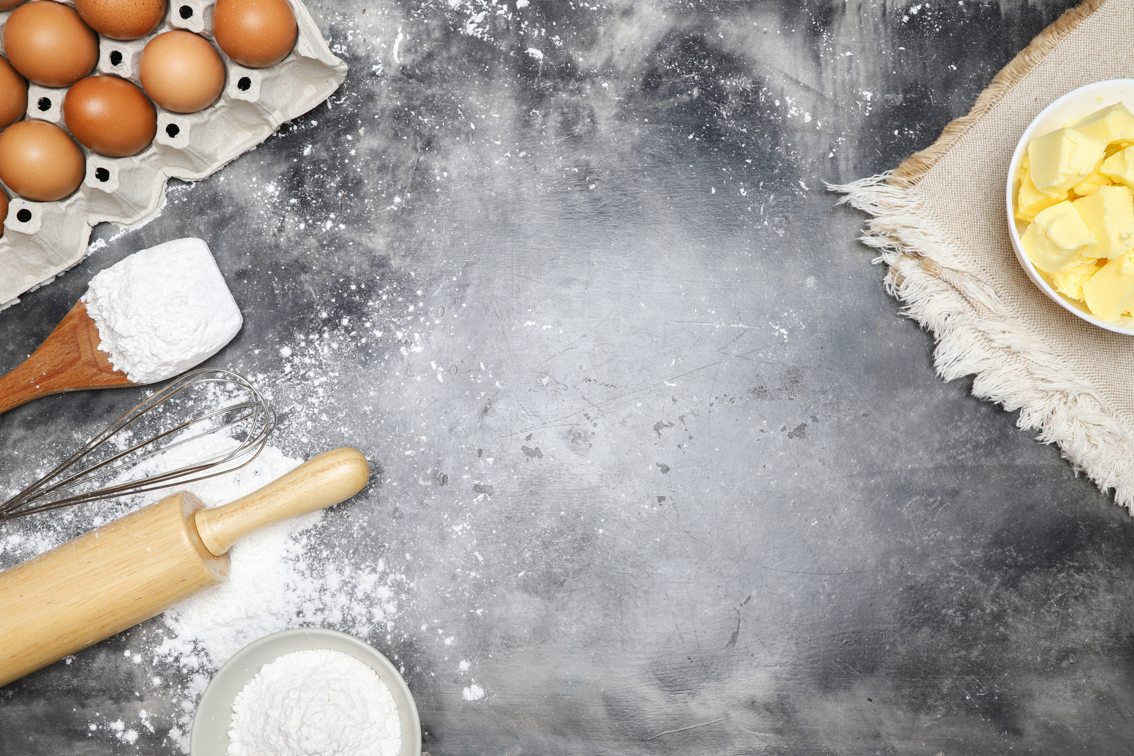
[request] Tell me the width of the brown egg @ (110,116) in the real world. Use centimeters.
[reply] 4.3 centimetres.
[request] width of the butter cube @ (1063,159) in centimeters?
[reply] 3.0 centimetres.
[request] Please report the distance between the lens and the brown egg @ (110,116). Use centimeters.
[reply] 44.3 centimetres.
[request] Tell me the distance from the camera to the butter cube @ (1063,159). Use centimeters.
[reply] 41.7 centimetres.
